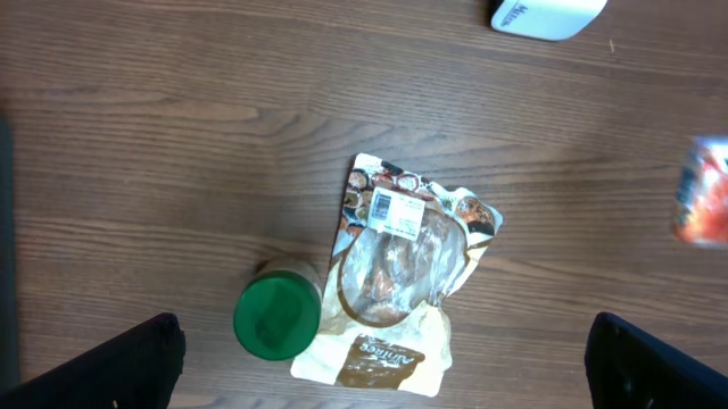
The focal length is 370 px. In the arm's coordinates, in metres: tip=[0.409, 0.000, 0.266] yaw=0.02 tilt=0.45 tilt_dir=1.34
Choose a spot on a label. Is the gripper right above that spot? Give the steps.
Label: pixel (398, 209)
Going straight down, the gripper lands at: (332, 233)
Gap right in the image ≈ 0.060 m
Gap up in the image ≈ 0.026 m
Image right, in the arm's axes = (cos(yaw), sin(yaw)) = (cos(0.02), sin(0.02)) = (1.000, 0.020)
Image up, in the arm's axes = (-sin(yaw), cos(yaw)) = (-0.020, 1.000)
Move = gap right × image right + gap up × image up = 0.060 × (1.000, 0.020) + 0.026 × (-0.020, 1.000) = (0.059, 0.027) m
Goal = tip + move = (0.409, 0.000) + (0.059, 0.027) = (0.468, 0.027) m
Distance to move = √(0.059² + 0.027²) = 0.065 m
Lined up (within 0.02 m)? 0.065 ≥ 0.02, so no
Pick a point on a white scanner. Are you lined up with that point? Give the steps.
White scanner: pixel (539, 18)
Going straight down, the gripper lands at: (332, 233)
Gap right in the image ≈ 0.190 m
Gap up in the image ≈ 0.206 m
Image right, in the arm's axes = (cos(yaw), sin(yaw)) = (cos(0.02), sin(0.02)) = (1.000, 0.020)
Image up, in the arm's axes = (-sin(yaw), cos(yaw)) = (-0.020, 1.000)
Move = gap right × image right + gap up × image up = 0.190 × (1.000, 0.020) + 0.206 × (-0.020, 1.000) = (0.186, 0.210) m
Goal = tip + move = (0.409, 0.000) + (0.186, 0.210) = (0.595, 0.210) m
Distance to move = √(0.186² + 0.210²) = 0.281 m
Lined up (within 0.02 m)? 0.281 ≥ 0.02, so no
